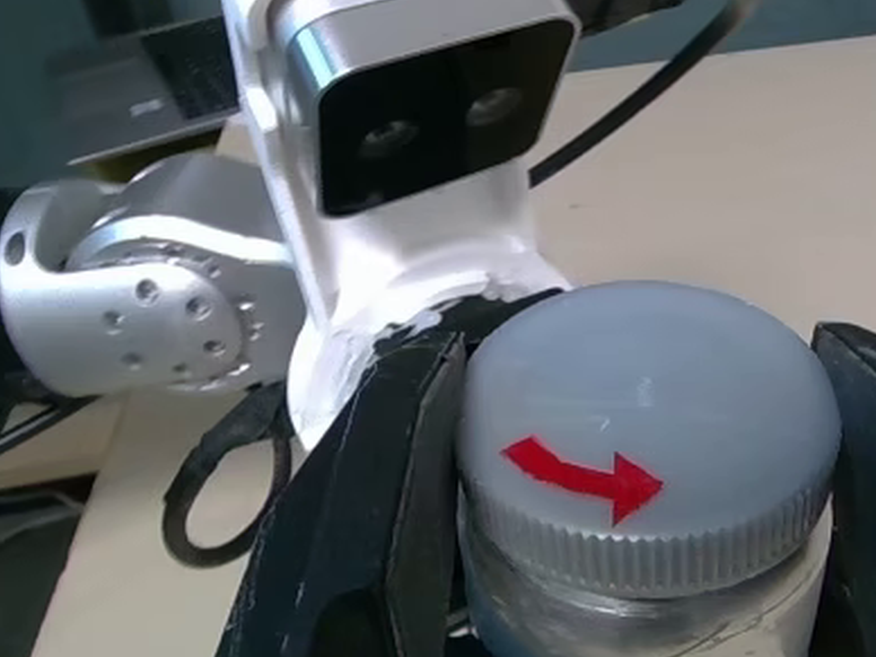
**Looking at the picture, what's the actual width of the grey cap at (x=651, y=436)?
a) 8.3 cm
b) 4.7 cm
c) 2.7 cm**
b) 4.7 cm

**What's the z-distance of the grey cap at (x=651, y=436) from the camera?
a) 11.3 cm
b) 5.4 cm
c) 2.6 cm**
a) 11.3 cm

